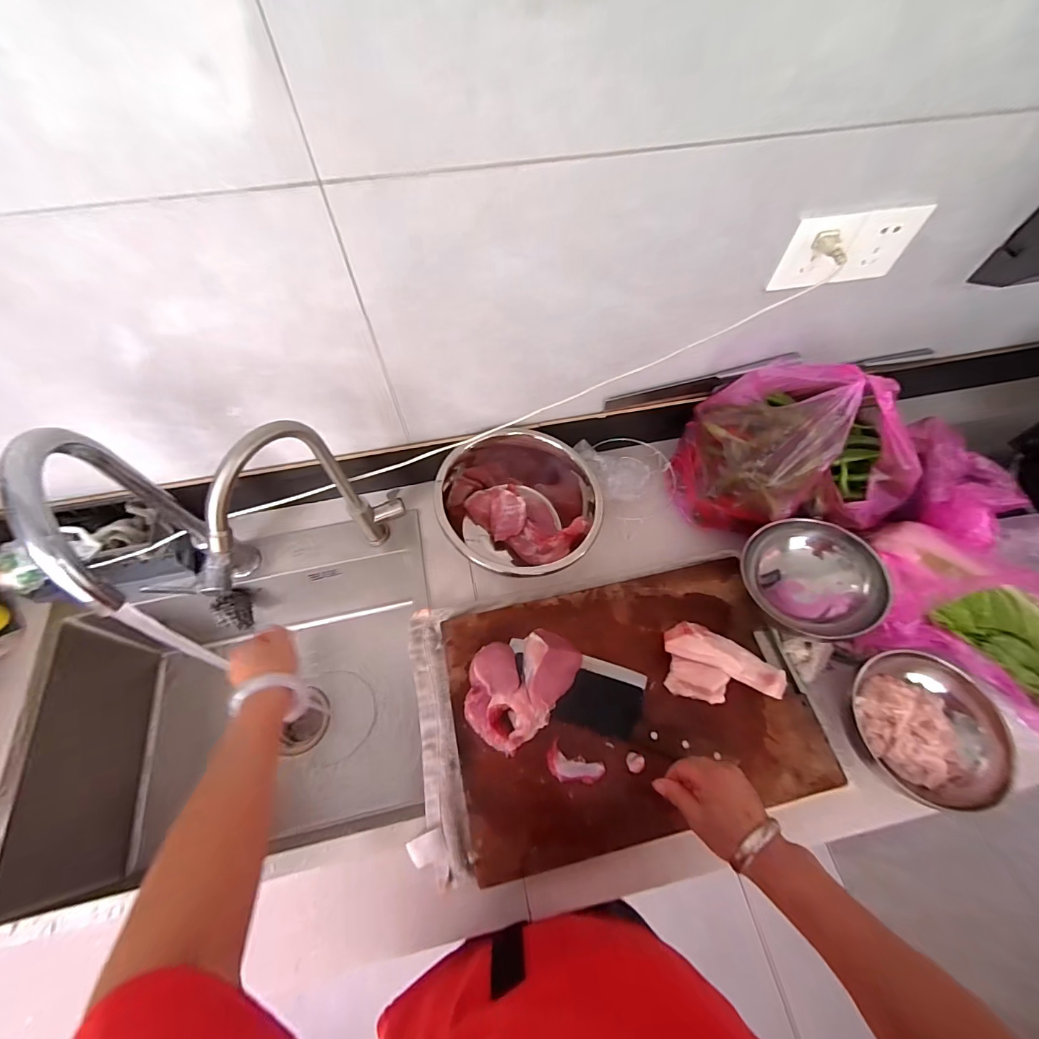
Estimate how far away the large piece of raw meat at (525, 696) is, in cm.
56.8
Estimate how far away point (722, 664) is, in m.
0.546
